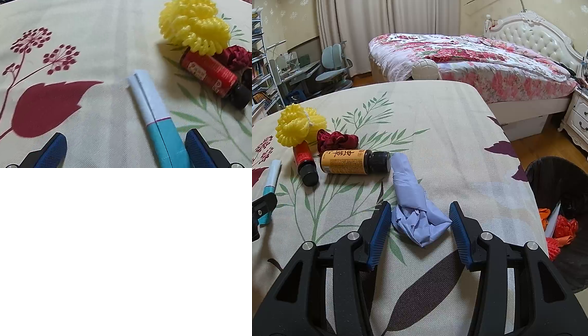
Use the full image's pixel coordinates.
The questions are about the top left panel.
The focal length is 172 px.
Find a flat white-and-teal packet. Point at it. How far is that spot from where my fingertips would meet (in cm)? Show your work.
Where the fingertips would meet: pixel (123, 132), depth ≈ 13.1 cm
Flat white-and-teal packet: pixel (159, 129), depth ≈ 11.2 cm
Ahead = object depth − fingertip depth = 11.2 − 13.1 = -1.9 cm
Right of the fingertips ≈ 2.4 cm
Down from the fingertips ≈ -0.7 cm
Straight-line distance = √(ahead² + right² + down²) = √((-1.9)² + 2.4² + (-0.7)²) = 3.1 cm
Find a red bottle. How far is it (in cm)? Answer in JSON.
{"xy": [209, 73], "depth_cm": 12.9}
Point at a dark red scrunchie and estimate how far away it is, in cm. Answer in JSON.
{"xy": [239, 56], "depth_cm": 13.8}
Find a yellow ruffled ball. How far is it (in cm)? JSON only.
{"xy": [193, 26], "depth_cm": 11.6}
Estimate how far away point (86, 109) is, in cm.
13.2
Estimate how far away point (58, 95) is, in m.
0.14
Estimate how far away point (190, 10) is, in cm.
11.4
